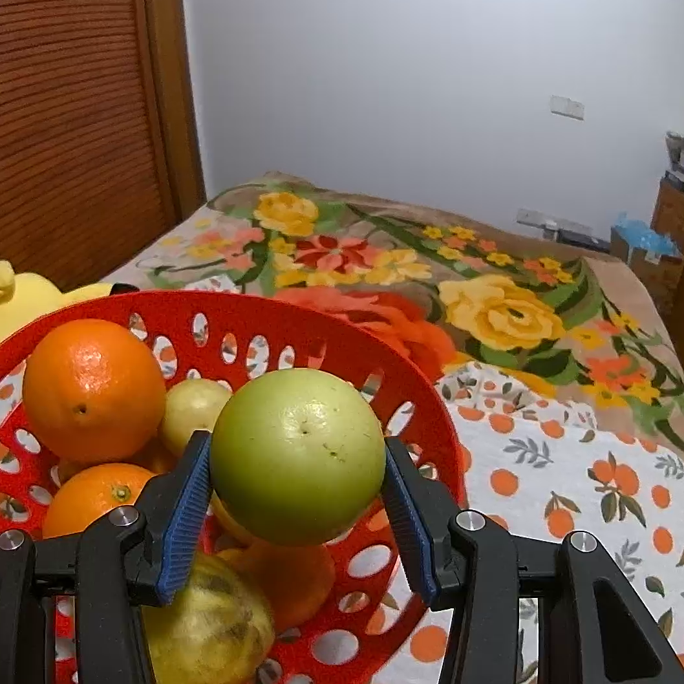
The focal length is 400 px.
Q1. If the image were rotated 90 degrees counterclockwise, would the round green apple-like fruit at pixel (300, 456) be above or below the pale yellow lemon-like fruit at pixel (194, 405)?
A1. above

Q2. Suppose you list the objects from nearest to farthest relative to the camera. Is the pale yellow lemon-like fruit at pixel (194, 405) listed earlier than the mottled yellow-green citrus?
A2. no

Q3. Does the pale yellow lemon-like fruit at pixel (194, 405) miss out on being the less distant of it and the mottled yellow-green citrus from the lens?
A3. yes

Q4. Suppose a detector swapped the horizontal pixel positions of the round green apple-like fruit at pixel (300, 456) and the pale yellow lemon-like fruit at pixel (194, 405), with x growing rightward. Would the x-value it gives the round green apple-like fruit at pixel (300, 456) be too small or too large?
A4. too small

Q5. Tearing strips off a print of this image starting at its top, which of the round green apple-like fruit at pixel (300, 456) or the mottled yellow-green citrus is torn away first?
A5. the round green apple-like fruit

